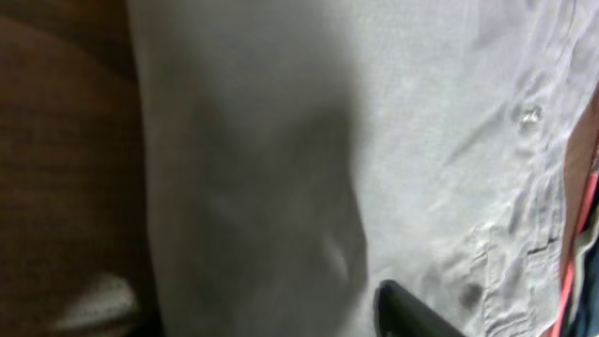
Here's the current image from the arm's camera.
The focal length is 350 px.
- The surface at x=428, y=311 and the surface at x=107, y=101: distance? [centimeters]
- Straight line: 8.4 cm.
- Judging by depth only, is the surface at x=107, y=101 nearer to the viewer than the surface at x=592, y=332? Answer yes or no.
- yes
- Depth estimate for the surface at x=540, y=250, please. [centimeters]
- That's 20.7 cm.
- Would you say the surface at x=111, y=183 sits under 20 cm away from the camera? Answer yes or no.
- yes
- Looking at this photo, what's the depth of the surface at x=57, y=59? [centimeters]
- Maybe 6.8 cm.
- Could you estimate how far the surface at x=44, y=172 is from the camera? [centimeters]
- It's 7.0 cm away.
